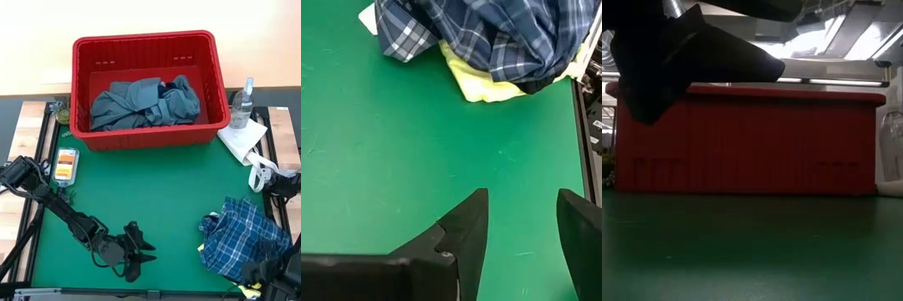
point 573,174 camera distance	25.7 cm
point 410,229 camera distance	17.9 cm
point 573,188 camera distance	24.5 cm
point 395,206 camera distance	18.5 cm
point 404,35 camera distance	24.9 cm
